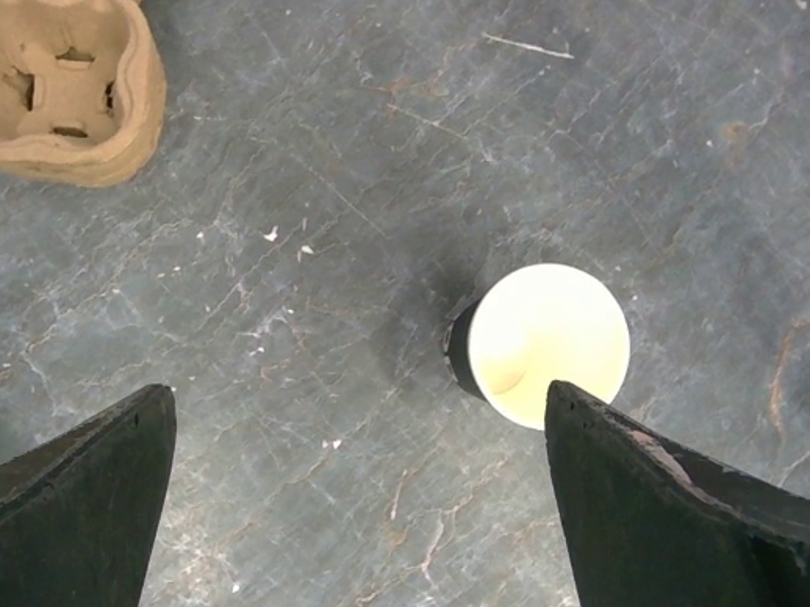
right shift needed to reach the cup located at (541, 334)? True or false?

true

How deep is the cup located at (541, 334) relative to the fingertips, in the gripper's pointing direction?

~141 millimeters

